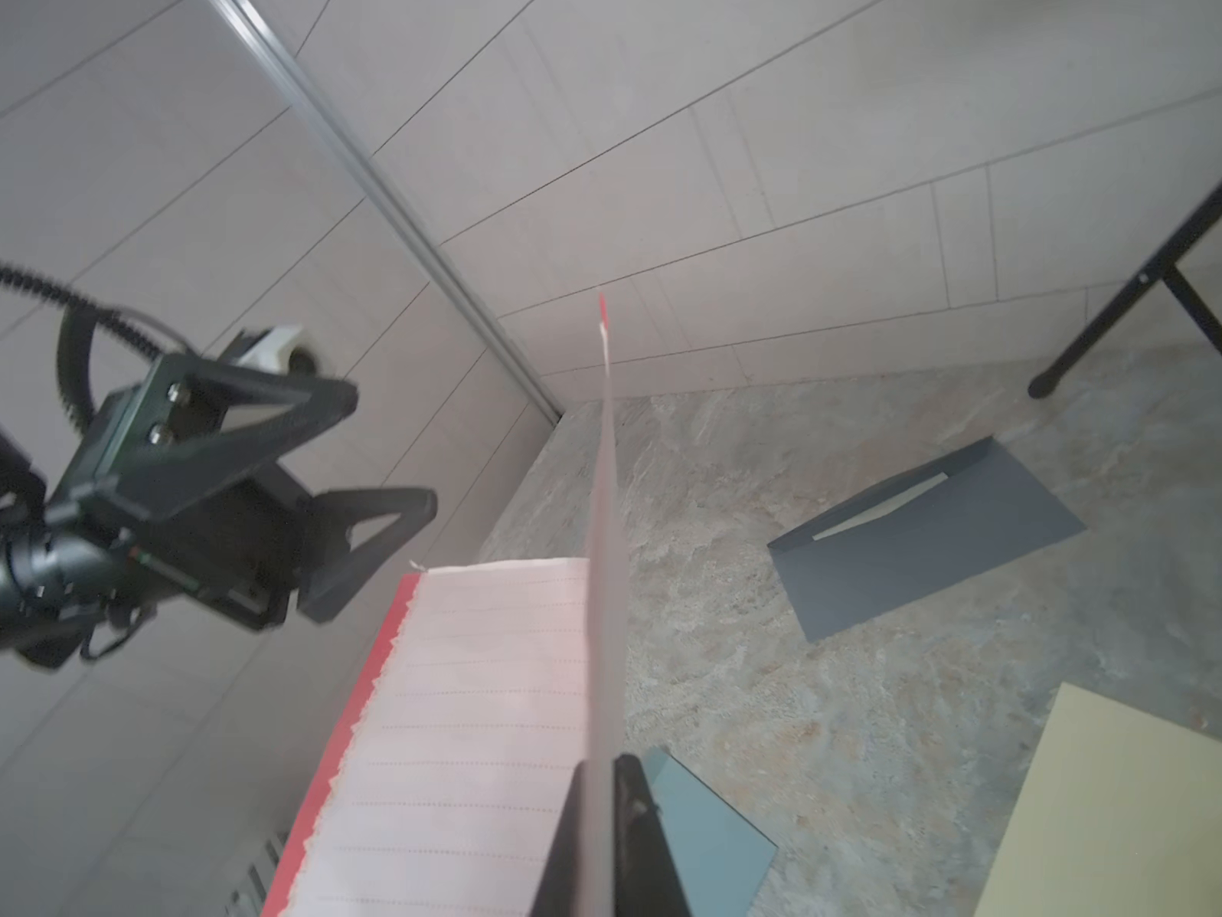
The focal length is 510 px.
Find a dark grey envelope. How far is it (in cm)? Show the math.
Location: (986, 516)
Edges: (899, 474), (946, 587)
Size in the image = √((946 - 899)² + (587 - 474)²) = 122 px
Actual size ≈ 11.0 cm
Depth = focal length · actual size / size in the image = 510 · 11.0 / 122 = 46.0 cm
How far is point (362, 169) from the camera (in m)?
0.708
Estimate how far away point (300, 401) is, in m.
0.200
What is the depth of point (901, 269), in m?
0.497
